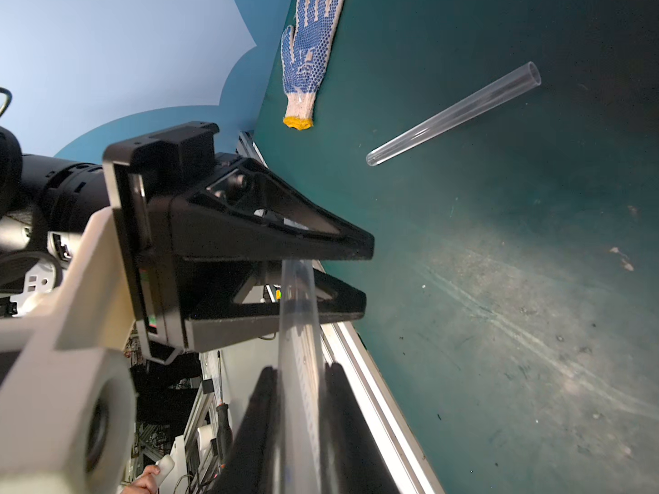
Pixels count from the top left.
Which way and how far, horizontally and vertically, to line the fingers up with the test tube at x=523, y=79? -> The sideways and vertical offset from the gripper's axis to the test tube at x=523, y=79 is 5.8 inches right and 2.8 inches up.
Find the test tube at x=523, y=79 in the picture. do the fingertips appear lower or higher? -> In the picture, the fingertips appear lower than the test tube at x=523, y=79.
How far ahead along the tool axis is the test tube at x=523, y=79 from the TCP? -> The along-axis distance from the fingertips to the test tube at x=523, y=79 works out to 6.1 inches.
